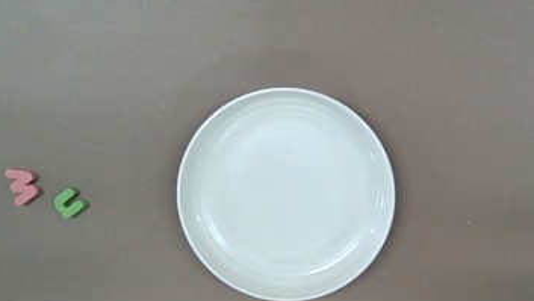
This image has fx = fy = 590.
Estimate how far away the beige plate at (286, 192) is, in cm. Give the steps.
Real size ≈ 20.1 cm
Opposite edges: (176, 195), (395, 195)
Apparent size = 395 - 176 = 219 px
Depth = focal length × real size / apparent size = 590 × 20.1 / 219 = 54.2 cm
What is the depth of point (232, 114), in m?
0.529
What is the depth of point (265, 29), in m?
0.534
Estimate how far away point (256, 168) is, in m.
0.546
